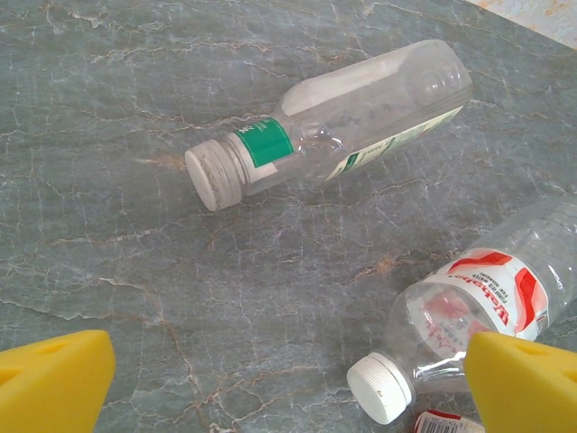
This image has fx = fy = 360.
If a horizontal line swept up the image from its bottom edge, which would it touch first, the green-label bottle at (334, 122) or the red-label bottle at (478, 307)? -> the red-label bottle
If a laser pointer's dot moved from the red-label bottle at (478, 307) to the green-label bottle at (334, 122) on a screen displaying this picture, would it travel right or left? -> left
